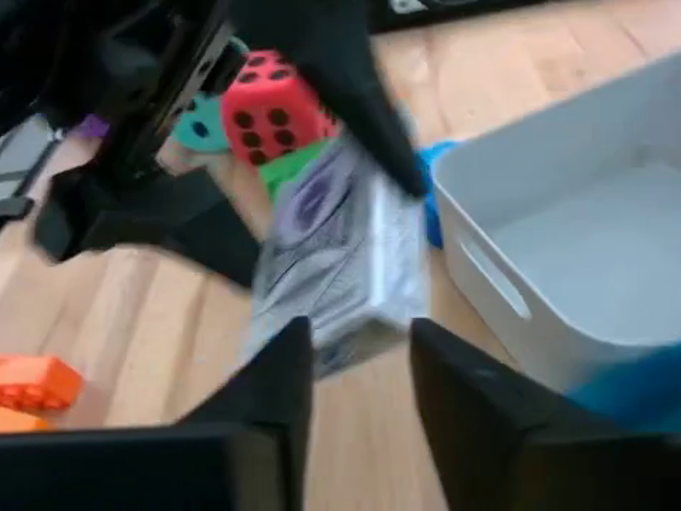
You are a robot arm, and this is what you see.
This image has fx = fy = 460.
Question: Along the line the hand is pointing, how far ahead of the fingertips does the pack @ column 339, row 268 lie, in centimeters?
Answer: 2.1 cm

